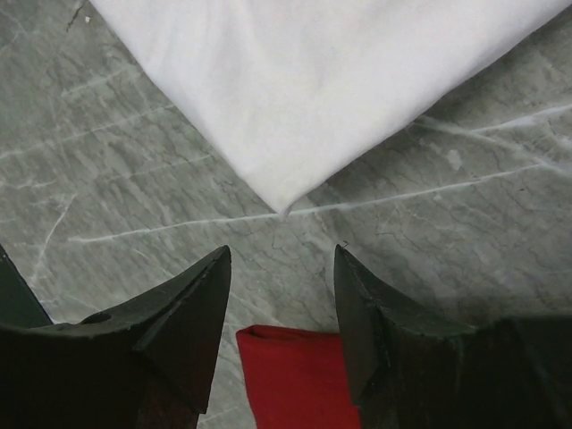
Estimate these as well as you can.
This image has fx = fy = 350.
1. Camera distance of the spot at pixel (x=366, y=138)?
The camera is 130 mm from the spot at pixel (x=366, y=138).
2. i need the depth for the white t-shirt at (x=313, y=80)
Close to 136 mm.
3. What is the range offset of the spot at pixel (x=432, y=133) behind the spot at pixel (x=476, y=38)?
About 40 mm.
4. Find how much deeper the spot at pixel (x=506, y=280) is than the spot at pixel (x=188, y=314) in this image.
69 mm more distance.
